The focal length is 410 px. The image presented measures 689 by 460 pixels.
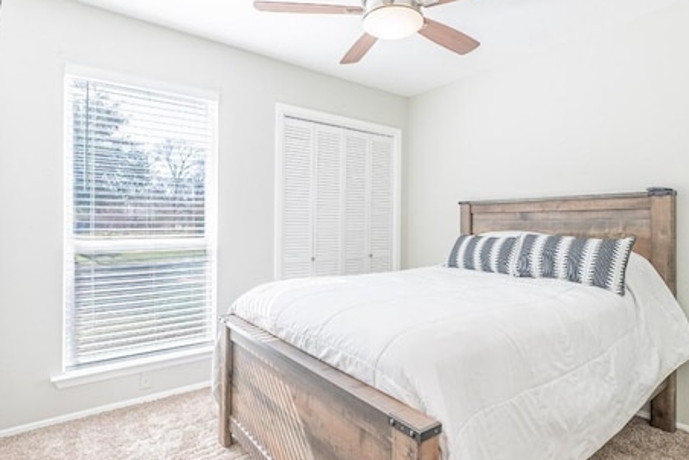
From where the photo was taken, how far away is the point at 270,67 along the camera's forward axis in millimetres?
3460

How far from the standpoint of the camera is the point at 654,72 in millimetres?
2582

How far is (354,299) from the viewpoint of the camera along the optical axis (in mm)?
1848

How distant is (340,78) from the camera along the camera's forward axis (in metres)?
3.90

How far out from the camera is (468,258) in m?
3.00

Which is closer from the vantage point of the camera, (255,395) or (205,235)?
(255,395)

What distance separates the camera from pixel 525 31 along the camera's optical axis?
2.86m

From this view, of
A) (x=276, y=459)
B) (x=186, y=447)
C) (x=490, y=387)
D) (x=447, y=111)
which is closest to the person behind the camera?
(x=490, y=387)

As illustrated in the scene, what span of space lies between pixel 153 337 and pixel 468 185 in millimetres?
2885

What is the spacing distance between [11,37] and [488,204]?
11.4 feet

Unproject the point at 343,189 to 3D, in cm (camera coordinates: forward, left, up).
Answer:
(397, 0, 39)

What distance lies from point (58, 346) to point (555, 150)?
3.67m

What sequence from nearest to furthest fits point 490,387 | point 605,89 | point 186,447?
1. point 490,387
2. point 186,447
3. point 605,89

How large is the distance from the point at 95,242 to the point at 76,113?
0.83m

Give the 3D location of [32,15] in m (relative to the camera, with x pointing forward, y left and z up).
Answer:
(2.49, 1.85, 1.28)

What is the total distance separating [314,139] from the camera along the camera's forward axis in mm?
3738

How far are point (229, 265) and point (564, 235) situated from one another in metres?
2.53

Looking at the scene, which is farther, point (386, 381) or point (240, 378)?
point (240, 378)

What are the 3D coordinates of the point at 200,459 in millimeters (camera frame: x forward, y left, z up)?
(2161, 735, -1173)

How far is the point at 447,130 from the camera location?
4.01 metres

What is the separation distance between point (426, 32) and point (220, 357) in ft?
6.94

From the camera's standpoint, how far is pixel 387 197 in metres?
4.33

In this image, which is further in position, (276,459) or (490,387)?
(276,459)
